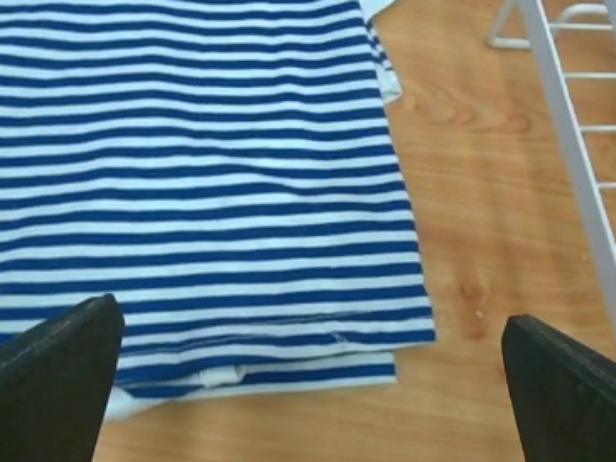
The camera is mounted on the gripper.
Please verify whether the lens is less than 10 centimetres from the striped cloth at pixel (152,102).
no
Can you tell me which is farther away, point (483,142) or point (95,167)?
point (483,142)
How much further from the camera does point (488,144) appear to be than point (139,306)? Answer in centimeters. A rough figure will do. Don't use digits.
six centimetres
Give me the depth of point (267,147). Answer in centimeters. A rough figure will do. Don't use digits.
twenty-nine centimetres
